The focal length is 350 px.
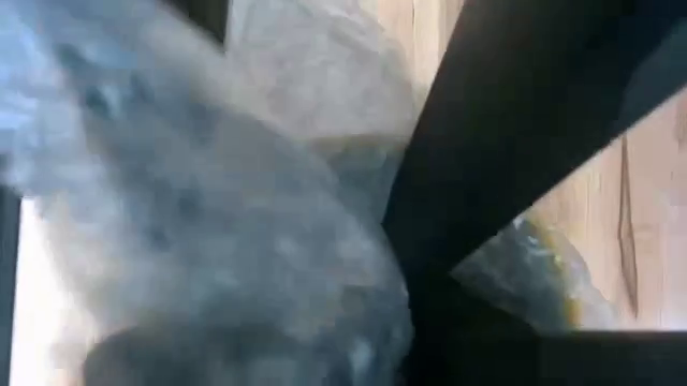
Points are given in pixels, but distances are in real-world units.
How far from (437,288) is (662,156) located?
0.183 meters

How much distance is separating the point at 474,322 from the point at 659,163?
0.615 feet

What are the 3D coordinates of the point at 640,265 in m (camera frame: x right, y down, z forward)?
(0.153, 0.037, 0.179)

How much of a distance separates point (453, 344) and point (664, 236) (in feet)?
0.636

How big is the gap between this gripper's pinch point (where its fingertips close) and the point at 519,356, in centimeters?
7.0

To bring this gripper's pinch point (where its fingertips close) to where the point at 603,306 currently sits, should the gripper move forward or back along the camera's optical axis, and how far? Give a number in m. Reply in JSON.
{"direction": "forward", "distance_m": 0.068}

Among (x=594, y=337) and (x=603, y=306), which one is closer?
(x=594, y=337)

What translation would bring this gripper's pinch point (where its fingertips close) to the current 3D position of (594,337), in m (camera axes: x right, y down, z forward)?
(0.015, -0.004, -0.074)

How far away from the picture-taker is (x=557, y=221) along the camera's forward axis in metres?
0.172

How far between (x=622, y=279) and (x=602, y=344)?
18.7cm

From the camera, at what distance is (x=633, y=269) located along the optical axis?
178 mm

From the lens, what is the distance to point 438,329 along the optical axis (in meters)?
0.062

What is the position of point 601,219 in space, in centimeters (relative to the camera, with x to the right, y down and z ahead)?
(13.1, 1.3, 17.5)

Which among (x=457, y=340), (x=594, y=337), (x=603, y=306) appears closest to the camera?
(x=594, y=337)

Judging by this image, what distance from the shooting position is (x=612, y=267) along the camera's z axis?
177mm

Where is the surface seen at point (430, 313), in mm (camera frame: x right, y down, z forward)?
(17, 23, 66)

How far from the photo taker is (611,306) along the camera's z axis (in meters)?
0.177

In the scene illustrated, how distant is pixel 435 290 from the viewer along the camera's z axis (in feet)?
0.235

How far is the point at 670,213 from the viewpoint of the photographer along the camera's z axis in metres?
0.180

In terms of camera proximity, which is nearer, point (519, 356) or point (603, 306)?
point (519, 356)

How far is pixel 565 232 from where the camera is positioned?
17.3 cm

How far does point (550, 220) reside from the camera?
0.172 metres

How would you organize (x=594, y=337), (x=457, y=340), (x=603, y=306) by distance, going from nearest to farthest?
(x=594, y=337)
(x=457, y=340)
(x=603, y=306)

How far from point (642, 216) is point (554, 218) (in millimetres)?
50
